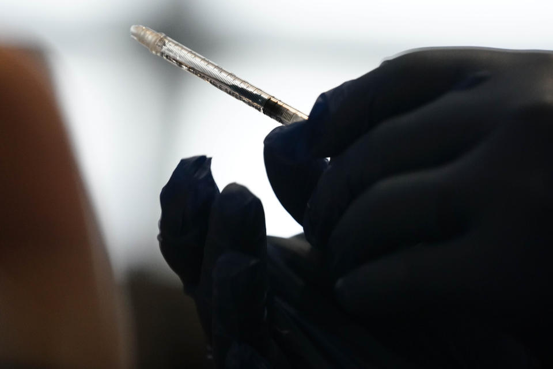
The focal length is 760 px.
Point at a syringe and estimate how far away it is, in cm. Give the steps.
Location: (215, 75)
Edges: (131, 27), (305, 119)
Apparent span = sqrt((305 - 131)^2 + (119 - 27)^2) = 197 px
Physical span ≈ 6.6 cm
Distance = focal length * physical span / apparent span = 760 * 6.6 / 197 = 25.5 cm
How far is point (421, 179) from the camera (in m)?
0.22
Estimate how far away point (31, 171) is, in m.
0.34
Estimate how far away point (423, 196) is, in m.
0.21
